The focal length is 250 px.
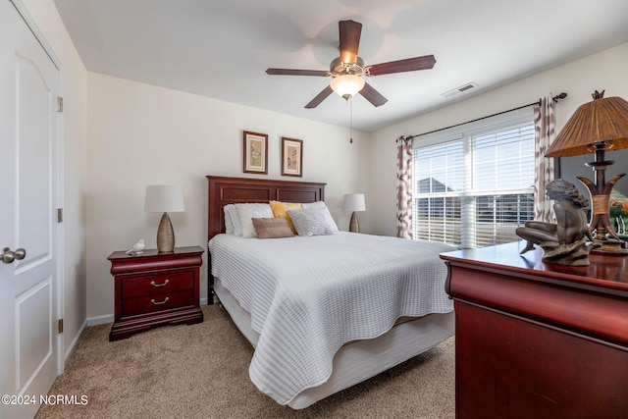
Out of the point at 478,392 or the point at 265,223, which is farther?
the point at 265,223

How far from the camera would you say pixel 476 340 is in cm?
90

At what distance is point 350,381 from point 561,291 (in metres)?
1.16

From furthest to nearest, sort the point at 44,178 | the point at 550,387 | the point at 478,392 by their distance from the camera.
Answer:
1. the point at 44,178
2. the point at 478,392
3. the point at 550,387

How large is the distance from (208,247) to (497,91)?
13.1 feet

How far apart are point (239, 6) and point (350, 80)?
948 millimetres

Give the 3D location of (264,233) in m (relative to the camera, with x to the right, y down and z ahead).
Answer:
(-0.54, 0.26, 2.75)

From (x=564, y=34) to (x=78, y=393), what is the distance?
441cm

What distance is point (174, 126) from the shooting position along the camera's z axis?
9.91ft

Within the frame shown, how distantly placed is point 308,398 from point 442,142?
3612mm

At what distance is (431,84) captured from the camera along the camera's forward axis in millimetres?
2900

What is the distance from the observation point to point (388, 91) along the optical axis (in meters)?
3.07

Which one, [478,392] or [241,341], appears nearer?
[478,392]

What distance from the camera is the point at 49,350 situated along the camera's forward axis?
5.21ft

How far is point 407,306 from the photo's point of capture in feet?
5.39

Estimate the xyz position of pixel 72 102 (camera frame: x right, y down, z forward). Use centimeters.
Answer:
(-204, -90, 211)

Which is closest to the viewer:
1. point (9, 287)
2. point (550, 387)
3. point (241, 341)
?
point (550, 387)

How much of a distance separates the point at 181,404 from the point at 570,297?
1925 mm

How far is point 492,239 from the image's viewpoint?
314cm

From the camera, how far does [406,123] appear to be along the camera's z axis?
4098 millimetres

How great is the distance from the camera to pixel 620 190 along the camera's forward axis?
85.6 inches

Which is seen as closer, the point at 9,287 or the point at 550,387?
the point at 550,387

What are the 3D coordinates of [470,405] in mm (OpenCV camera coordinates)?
(572, 717, 915)
